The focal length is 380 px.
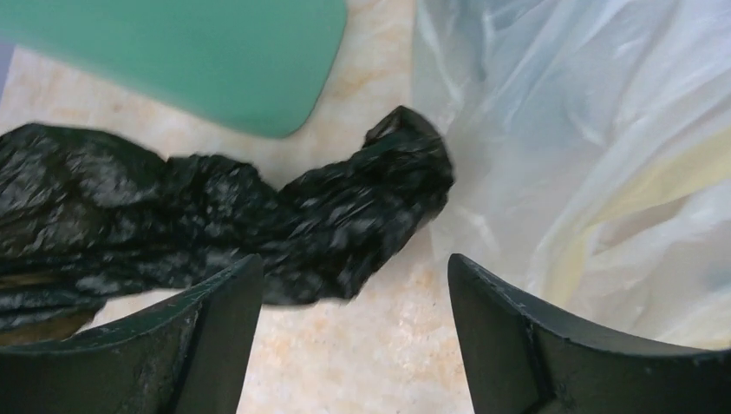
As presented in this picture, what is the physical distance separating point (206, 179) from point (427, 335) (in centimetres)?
22.4

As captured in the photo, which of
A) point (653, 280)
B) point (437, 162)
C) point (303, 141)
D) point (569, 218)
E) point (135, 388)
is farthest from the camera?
point (303, 141)

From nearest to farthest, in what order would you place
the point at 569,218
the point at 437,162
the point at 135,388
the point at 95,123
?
the point at 135,388 → the point at 569,218 → the point at 437,162 → the point at 95,123

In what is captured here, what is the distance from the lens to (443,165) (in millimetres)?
241

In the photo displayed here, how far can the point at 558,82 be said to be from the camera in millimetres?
198

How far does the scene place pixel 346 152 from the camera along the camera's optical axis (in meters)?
0.374

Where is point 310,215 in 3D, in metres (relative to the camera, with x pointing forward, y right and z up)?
(0.258, -0.038, -0.006)

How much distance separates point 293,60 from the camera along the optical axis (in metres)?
0.320

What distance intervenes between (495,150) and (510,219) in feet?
0.176

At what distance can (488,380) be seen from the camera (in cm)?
10.2

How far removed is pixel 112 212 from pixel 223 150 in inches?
7.02

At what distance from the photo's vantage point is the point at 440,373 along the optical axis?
32.2 centimetres

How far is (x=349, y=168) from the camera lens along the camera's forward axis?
25.5cm

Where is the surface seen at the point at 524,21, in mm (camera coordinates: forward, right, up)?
(250, 106, 125)

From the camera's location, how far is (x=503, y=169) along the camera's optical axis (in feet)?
0.793

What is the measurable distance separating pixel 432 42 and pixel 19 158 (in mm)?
314

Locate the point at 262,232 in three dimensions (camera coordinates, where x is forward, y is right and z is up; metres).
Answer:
(0.262, -0.072, -0.018)

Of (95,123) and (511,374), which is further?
(95,123)

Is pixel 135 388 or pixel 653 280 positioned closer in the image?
pixel 135 388

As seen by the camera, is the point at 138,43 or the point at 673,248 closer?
the point at 138,43

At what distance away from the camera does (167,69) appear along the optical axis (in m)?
0.237

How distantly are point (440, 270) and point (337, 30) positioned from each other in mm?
251

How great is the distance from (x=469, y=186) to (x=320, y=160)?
168mm
